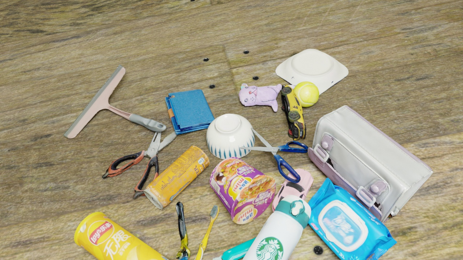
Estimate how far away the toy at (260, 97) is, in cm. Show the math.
Edges: (239, 91), (280, 91)
Real size parallel to the image plane: about 10.5 cm
Size in the image = 280 - 239 = 41 px
Focal length: about 330 px
Depth = focal length * real size / size in the image = 330 * 10.5 / 41 = 84.5 cm
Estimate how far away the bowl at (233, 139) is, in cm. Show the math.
Edges: (206, 136), (254, 136)
Real size parallel to the image plane: about 11.3 cm
Size in the image = 254 - 206 = 48 px
Depth = focal length * real size / size in the image = 330 * 11.3 / 48 = 77.7 cm
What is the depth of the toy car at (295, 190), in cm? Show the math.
Edges: (297, 168), (273, 211)
Real size parallel to the image plane: about 9.9 cm
Size in the image = sqrt((297 - 273)^2 + (211 - 168)^2) = 49 px
Depth = focal length * real size / size in the image = 330 * 9.9 / 49 = 66.7 cm
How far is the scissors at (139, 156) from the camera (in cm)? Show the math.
Edges: (176, 135), (133, 197)
Real size parallel to the image plane: about 17.7 cm
Size in the image = sqrt((176 - 133)^2 + (197 - 135)^2) = 75 px
Depth = focal length * real size / size in the image = 330 * 17.7 / 75 = 77.9 cm
